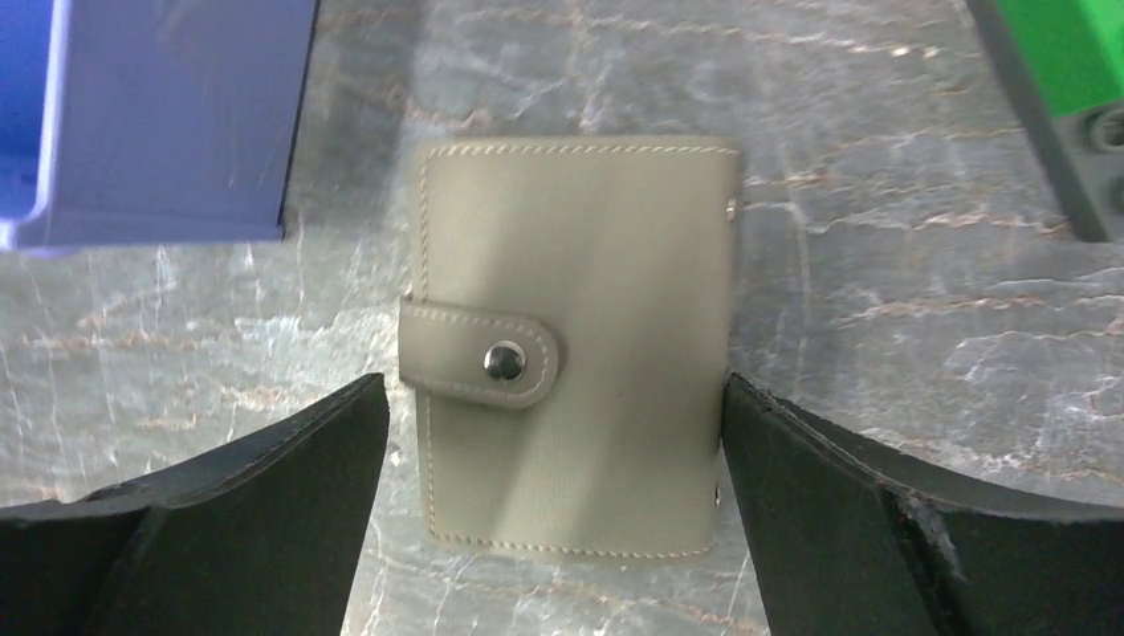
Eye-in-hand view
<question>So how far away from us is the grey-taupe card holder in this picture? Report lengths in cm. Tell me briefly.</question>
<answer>The grey-taupe card holder lies at roughly 14 cm from the camera.</answer>
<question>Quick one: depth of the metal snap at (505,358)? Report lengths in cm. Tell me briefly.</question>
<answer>Measured from the camera, the metal snap at (505,358) is 13 cm away.</answer>
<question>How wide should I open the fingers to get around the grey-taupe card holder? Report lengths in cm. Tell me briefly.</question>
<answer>The grey-taupe card holder measures 8 cm across.</answer>
